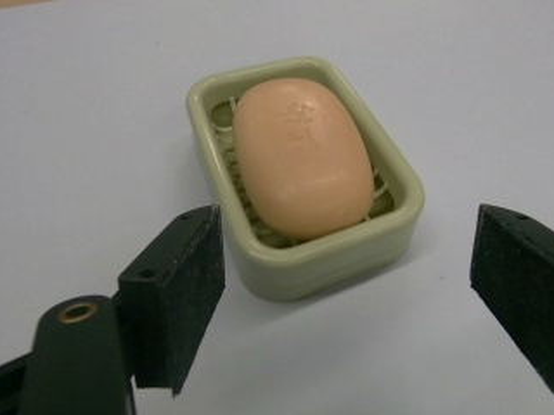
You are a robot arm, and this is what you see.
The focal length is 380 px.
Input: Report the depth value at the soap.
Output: 16 centimetres
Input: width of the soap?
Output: 6 centimetres
